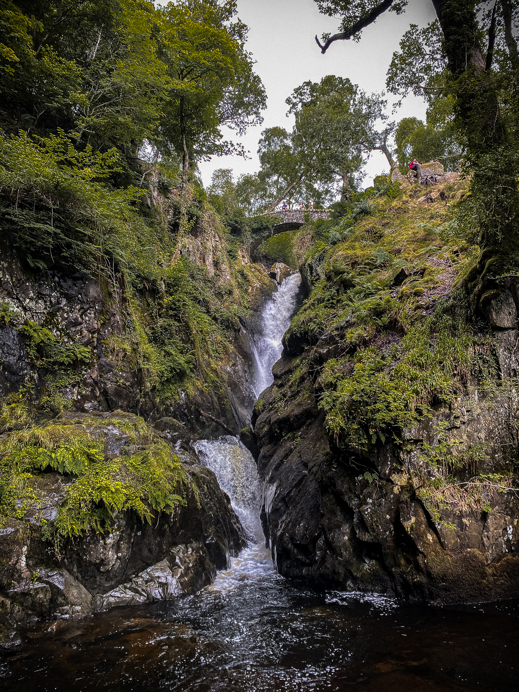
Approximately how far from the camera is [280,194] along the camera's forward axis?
101 feet

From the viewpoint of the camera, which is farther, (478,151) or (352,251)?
(352,251)

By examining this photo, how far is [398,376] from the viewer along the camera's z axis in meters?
5.37

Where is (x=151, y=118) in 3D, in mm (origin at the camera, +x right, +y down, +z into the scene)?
(-3911, -8244, 11062)

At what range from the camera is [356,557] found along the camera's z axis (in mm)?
5109

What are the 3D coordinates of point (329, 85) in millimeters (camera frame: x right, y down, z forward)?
(5180, -19261, 22562)

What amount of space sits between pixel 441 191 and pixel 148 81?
11539 millimetres

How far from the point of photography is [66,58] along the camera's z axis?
396 inches

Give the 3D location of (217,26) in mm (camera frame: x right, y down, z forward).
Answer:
(-2419, -18393, 17562)

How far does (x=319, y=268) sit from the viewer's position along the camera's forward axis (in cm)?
1305

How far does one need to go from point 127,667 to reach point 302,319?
9461mm

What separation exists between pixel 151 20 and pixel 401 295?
15185 mm

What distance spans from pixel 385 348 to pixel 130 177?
38.8ft

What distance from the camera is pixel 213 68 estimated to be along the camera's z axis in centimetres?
1511

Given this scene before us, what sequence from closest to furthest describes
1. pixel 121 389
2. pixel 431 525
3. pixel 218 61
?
pixel 431 525 < pixel 121 389 < pixel 218 61

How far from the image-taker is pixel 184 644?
3773 millimetres

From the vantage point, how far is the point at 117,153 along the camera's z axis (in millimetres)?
8250

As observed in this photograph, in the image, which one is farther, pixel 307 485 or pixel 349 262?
pixel 349 262

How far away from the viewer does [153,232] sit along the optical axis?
12727 mm

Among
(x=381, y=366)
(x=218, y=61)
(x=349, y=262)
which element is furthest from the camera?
(x=218, y=61)

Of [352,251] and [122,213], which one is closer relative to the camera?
[122,213]

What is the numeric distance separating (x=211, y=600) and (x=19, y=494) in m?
3.68

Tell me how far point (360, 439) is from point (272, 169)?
30877 mm
